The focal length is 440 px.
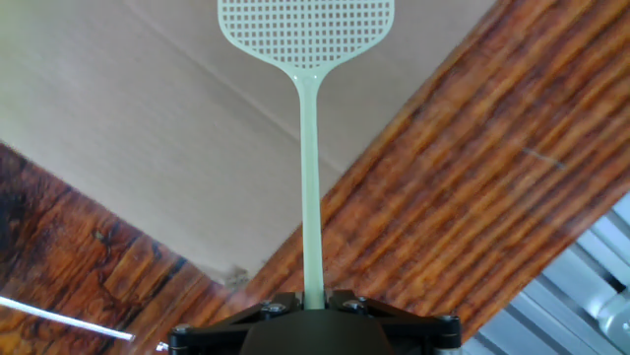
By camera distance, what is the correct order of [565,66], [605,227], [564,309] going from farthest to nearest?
[564,309] > [605,227] > [565,66]

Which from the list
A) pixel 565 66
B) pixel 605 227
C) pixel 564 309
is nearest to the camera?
pixel 565 66

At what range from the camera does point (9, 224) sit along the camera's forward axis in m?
0.366

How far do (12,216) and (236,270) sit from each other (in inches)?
7.38

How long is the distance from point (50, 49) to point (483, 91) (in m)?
0.315

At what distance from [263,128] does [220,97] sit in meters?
0.038

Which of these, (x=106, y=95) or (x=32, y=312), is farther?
(x=32, y=312)

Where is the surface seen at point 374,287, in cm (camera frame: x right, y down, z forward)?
(4.9, 9.1, 39.3)

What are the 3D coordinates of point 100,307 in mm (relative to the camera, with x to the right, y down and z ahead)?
(-190, 107, 390)

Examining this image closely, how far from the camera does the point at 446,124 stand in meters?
0.342

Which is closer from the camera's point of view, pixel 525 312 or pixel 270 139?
pixel 270 139

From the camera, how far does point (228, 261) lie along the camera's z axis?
0.375 m

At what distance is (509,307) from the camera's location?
0.405 metres

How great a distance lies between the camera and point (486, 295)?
0.399 meters

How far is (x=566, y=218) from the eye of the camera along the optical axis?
1.218 ft

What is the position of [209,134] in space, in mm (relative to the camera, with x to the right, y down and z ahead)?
(-83, -37, 338)

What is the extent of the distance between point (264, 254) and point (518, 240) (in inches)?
8.48

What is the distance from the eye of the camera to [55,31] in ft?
1.027

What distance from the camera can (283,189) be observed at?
1.162 ft

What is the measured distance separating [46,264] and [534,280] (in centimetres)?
42.0

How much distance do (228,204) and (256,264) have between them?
0.059 meters

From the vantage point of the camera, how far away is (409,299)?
398 mm
